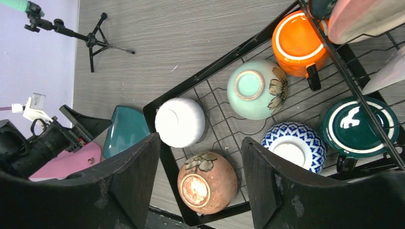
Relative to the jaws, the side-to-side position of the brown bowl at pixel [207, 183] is 0.011 meters right.
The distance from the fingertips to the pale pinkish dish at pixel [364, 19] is 0.236 meters.
